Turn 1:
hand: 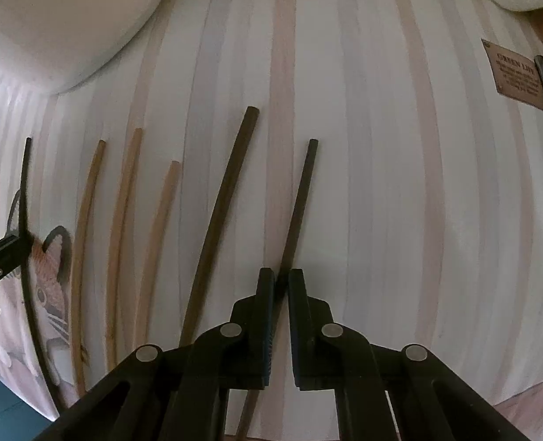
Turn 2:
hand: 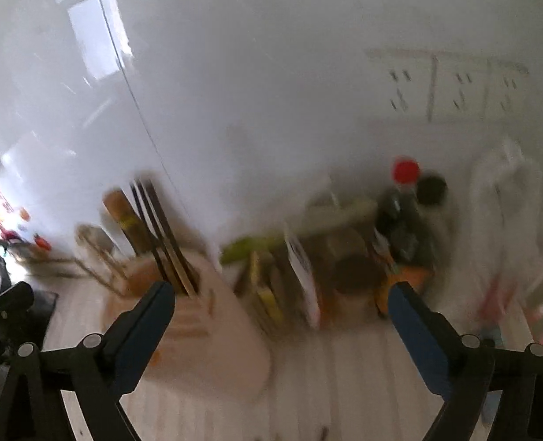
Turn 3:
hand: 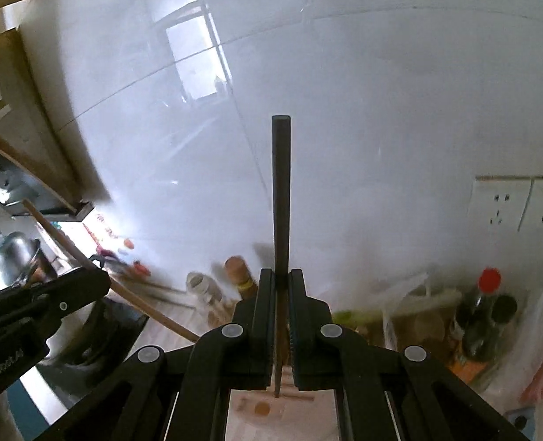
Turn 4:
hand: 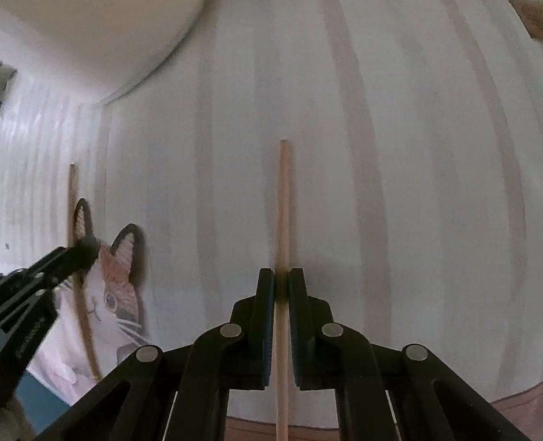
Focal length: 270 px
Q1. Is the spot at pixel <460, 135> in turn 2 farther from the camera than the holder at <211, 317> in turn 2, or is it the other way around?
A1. The spot at pixel <460, 135> in turn 2

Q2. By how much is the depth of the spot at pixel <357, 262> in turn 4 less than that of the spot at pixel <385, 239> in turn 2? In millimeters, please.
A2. 218 millimeters

